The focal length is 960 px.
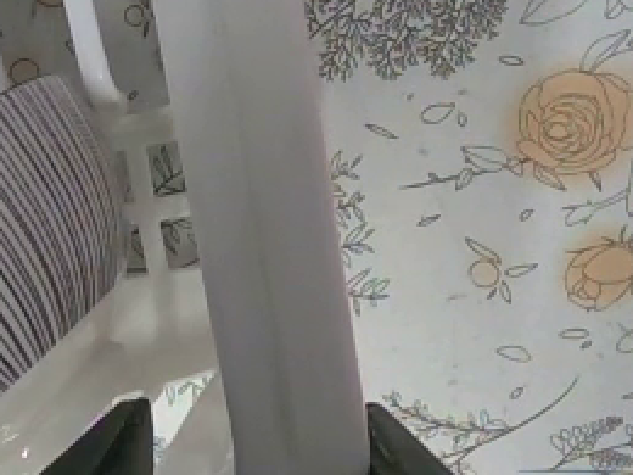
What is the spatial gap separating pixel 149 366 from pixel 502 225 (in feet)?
0.346

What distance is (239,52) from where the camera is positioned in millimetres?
110

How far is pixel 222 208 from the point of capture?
0.113 m

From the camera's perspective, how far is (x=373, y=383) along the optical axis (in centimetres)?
27.0

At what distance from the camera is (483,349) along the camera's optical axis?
26.4 cm

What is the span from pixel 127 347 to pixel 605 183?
0.452ft

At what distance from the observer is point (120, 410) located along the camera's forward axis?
144mm

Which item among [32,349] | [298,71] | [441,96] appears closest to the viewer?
[298,71]

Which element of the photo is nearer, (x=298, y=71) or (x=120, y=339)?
(x=298, y=71)

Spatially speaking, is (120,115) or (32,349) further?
(120,115)

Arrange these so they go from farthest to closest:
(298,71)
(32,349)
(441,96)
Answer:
1. (441,96)
2. (32,349)
3. (298,71)

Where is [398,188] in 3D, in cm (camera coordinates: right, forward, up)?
(2.1, 25.9, 1.3)

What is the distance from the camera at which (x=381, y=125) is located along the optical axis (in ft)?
0.843

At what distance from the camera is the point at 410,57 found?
25.3cm

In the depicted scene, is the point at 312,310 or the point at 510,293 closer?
the point at 312,310

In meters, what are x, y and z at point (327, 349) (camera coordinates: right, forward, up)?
(0.001, 0.115, -0.014)

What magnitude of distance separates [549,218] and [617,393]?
2.03 inches

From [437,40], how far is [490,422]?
0.344 ft

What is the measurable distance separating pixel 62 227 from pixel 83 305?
1.8 cm

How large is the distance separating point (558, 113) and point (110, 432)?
6.29 inches

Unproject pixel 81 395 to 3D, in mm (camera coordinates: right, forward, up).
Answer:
(-68, 270, -46)

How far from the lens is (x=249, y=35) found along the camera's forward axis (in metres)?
0.109

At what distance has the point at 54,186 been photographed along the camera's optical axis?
0.604ft
